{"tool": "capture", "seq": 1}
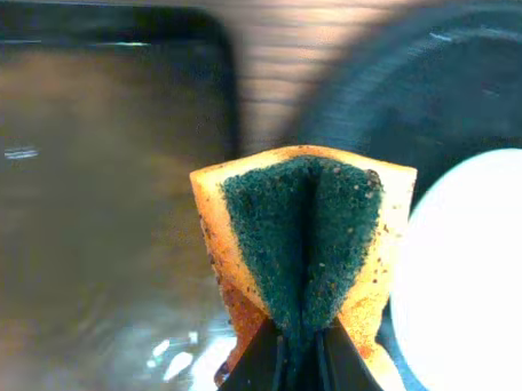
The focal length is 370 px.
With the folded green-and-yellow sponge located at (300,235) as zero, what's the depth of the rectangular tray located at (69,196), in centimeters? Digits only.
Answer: 14.1
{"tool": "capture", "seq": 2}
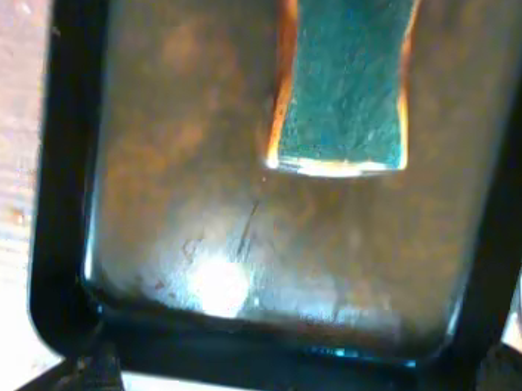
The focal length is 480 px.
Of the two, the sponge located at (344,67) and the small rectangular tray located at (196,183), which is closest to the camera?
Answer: sponge
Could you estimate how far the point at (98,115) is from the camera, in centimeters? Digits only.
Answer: 21.0
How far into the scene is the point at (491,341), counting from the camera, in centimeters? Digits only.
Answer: 19.1
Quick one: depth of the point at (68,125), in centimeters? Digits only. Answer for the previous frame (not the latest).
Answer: 21.4
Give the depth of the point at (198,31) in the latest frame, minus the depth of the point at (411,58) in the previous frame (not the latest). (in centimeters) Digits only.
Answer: -3.8
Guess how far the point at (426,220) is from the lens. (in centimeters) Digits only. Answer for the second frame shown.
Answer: 21.1
